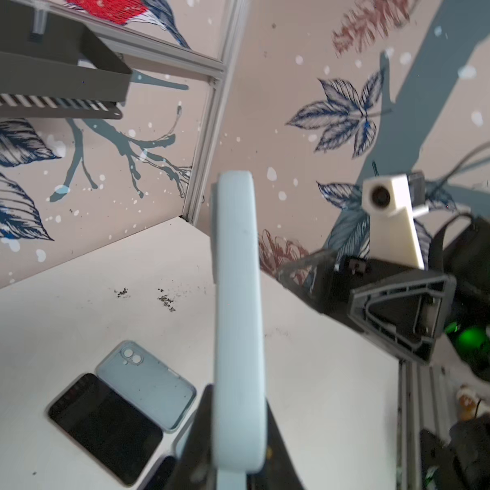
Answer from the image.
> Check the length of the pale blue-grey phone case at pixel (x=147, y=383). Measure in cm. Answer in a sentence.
In real life, the pale blue-grey phone case at pixel (x=147, y=383) is about 15.3 centimetres long.
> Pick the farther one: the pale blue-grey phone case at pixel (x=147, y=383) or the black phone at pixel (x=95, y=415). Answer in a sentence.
Between the black phone at pixel (x=95, y=415) and the pale blue-grey phone case at pixel (x=147, y=383), the one that lies farther from the camera is the pale blue-grey phone case.
